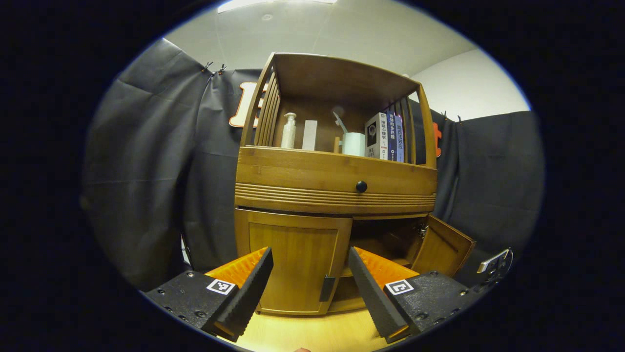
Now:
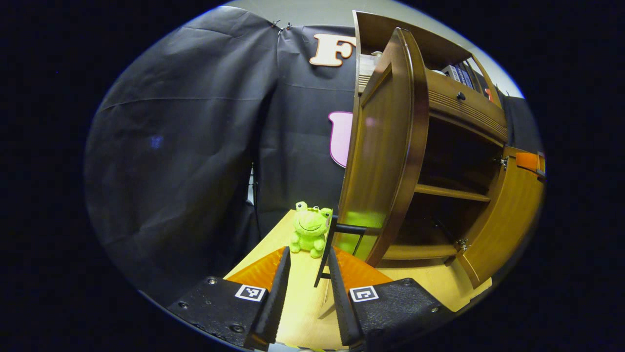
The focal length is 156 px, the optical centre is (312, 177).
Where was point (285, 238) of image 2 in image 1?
hidden
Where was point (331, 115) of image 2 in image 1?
hidden
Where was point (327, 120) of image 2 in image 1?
hidden
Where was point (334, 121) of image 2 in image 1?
hidden
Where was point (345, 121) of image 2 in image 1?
hidden
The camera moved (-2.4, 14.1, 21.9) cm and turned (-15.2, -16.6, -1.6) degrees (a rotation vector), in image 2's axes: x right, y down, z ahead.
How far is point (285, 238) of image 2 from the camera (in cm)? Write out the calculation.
Same point in image 1: hidden, so can't triangulate
Depth by eye ≈ 66.7 cm
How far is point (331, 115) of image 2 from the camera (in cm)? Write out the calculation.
Same point in image 1: hidden, so can't triangulate
Depth by eye ≈ 72.4 cm
